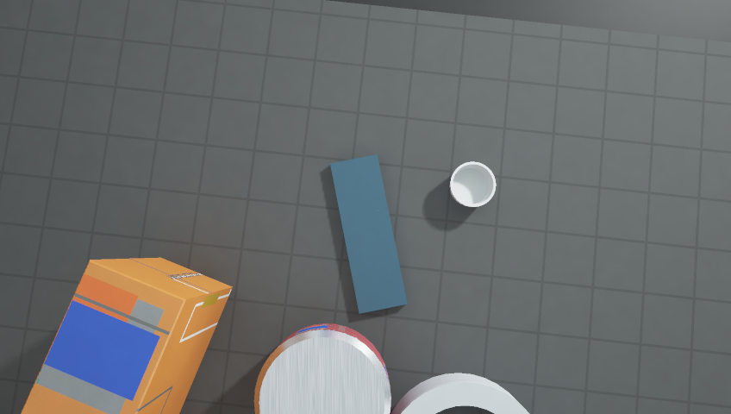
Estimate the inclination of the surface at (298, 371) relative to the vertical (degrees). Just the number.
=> 90
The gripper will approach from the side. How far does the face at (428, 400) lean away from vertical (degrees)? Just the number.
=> 90
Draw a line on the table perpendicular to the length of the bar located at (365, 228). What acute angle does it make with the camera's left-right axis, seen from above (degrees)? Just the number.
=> 11
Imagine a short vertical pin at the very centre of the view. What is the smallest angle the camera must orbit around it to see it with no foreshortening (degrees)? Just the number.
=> 85
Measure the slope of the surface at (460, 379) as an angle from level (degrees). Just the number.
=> 89
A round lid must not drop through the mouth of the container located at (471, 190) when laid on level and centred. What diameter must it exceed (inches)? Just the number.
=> 1
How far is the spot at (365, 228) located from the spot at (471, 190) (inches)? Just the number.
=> 3
